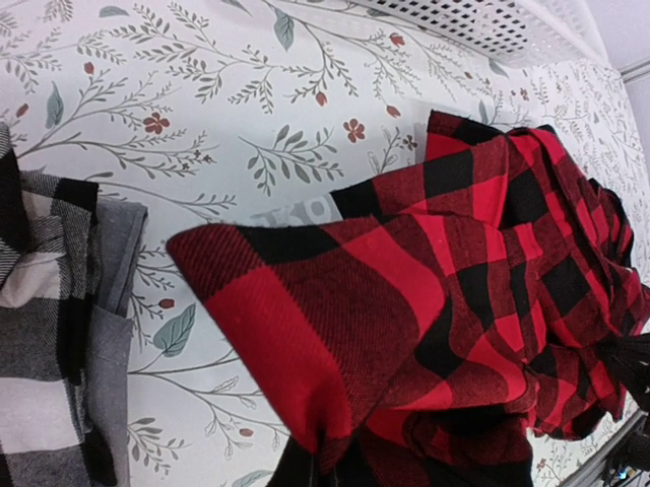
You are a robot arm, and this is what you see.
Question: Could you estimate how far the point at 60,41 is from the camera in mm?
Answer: 156

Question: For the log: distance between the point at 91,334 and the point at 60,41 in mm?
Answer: 186

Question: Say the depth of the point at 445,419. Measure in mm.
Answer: 163

